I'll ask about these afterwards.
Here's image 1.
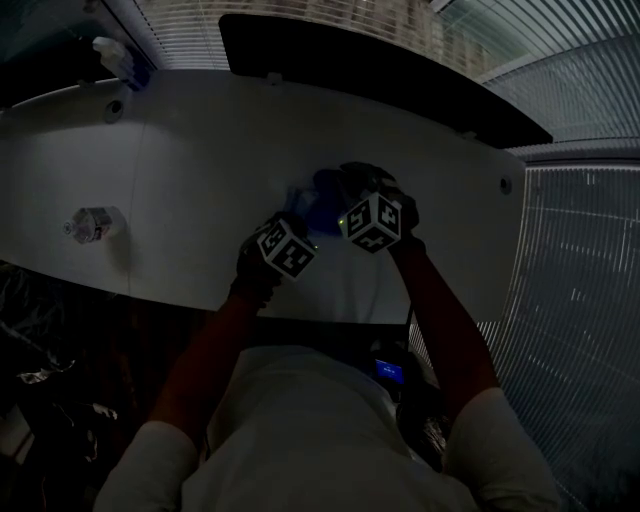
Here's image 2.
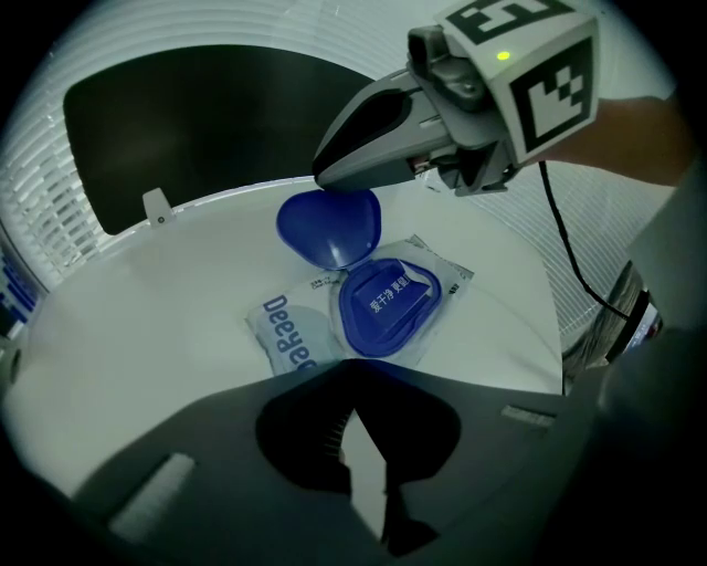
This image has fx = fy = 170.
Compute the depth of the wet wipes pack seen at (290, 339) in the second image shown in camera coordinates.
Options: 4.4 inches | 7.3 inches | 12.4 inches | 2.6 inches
4.4 inches
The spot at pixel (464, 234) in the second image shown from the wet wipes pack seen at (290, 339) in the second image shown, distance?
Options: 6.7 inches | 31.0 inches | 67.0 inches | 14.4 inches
14.4 inches
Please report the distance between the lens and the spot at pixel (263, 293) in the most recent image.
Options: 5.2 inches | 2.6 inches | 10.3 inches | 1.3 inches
5.2 inches
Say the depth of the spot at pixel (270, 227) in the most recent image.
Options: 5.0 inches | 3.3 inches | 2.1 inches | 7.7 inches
7.7 inches
